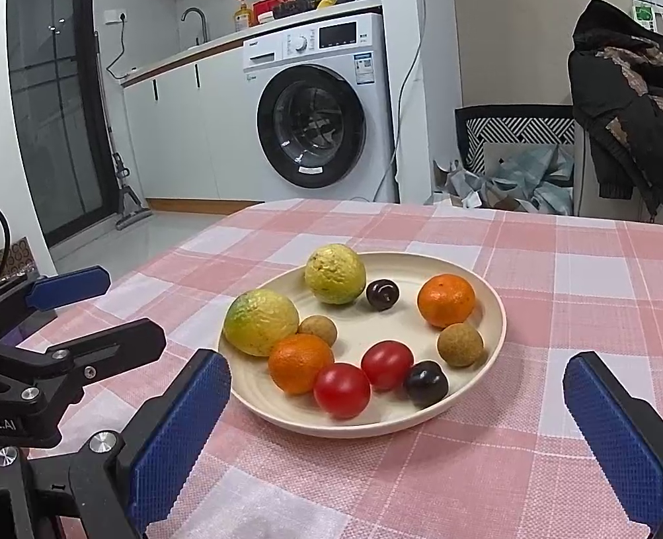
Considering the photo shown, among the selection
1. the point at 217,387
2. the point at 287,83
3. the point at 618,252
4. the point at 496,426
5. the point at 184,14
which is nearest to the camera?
the point at 217,387

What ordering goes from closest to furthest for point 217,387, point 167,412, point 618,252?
point 167,412 < point 217,387 < point 618,252

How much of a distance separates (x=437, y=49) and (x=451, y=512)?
1.520m

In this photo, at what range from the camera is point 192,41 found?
7.482ft

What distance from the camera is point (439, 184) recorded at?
141.8 cm

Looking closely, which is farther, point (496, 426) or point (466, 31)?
point (466, 31)

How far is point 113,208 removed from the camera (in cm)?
228.3

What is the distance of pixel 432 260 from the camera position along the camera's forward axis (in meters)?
0.326

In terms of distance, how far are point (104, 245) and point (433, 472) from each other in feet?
7.637

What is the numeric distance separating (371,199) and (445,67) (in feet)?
2.000

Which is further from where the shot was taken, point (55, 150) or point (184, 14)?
point (184, 14)

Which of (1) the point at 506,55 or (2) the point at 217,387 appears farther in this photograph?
(1) the point at 506,55

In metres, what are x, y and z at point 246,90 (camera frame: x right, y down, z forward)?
(-0.371, -0.717, 1.526)

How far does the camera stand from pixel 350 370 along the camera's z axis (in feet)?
0.717

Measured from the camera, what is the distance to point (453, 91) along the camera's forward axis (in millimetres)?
1531

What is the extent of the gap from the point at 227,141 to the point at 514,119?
1330 mm

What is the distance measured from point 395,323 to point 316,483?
5.54 inches

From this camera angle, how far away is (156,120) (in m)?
2.055

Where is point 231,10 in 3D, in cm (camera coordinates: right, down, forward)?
(-66.6, -151.6, 201.8)

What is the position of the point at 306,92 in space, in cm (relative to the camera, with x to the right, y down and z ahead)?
(-11.6, -68.8, 149.0)

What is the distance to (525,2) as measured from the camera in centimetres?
128.9

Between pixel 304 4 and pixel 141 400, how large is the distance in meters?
1.688

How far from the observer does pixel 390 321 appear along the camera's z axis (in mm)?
301
